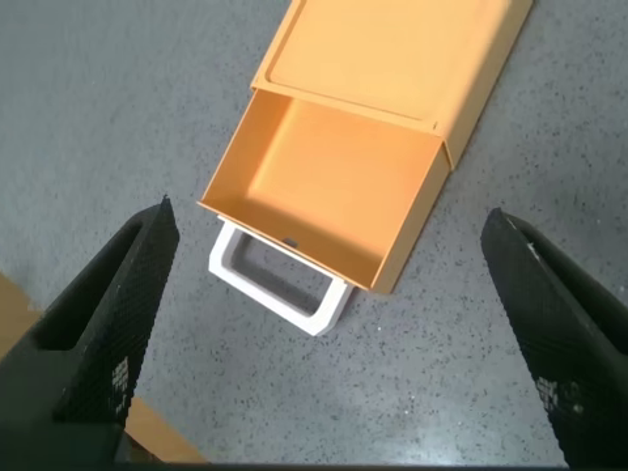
relative depth the surface at (35, 151) wrt the surface at (533, 151): 30.5 cm
the surface at (488, 318) z distance from camera: 34.7 cm
distant one of the surface at (208, 244), the surface at (73, 194): the surface at (73, 194)
